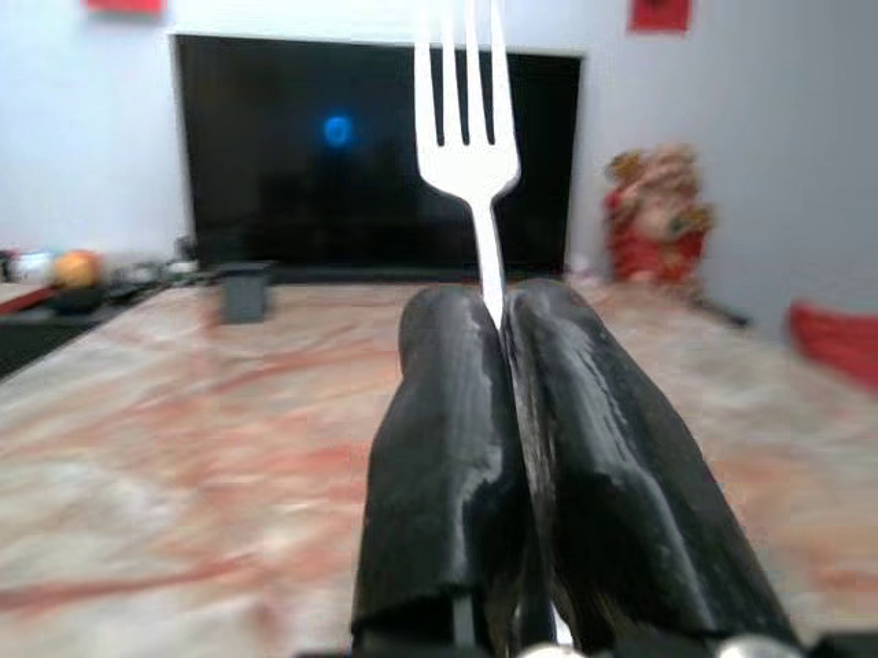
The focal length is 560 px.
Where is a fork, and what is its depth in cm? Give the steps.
Position in the image: (476, 172)
Endpoints: (418, 170), (518, 158)
Apparent span = √((518 − 418)² + (170 − 158)²) = 101 px
True span ≈ 2.4 cm
Depth = focal length × true span / apparent span = 560 × 2.4 / 101 = 13.3 cm
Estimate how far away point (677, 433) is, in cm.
6.7
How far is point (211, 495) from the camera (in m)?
0.364
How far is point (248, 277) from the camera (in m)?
0.772
